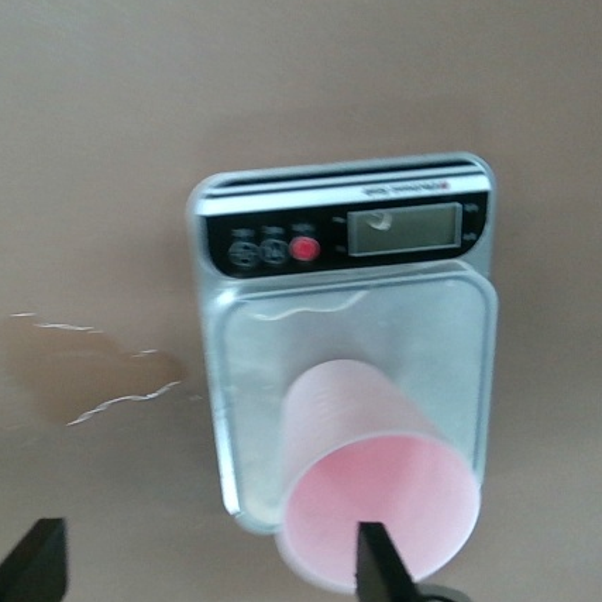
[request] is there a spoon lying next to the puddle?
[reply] no, there's no spoon by the puddle.
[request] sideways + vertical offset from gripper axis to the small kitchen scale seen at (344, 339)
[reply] Right 60 millimeters, then up 49 millimeters
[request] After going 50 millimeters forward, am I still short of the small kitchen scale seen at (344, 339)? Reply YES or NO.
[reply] YES
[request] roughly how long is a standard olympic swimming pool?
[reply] 50 metres
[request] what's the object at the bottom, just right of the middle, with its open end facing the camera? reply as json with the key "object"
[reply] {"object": "pink cup"}
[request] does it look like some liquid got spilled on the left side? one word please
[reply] yes
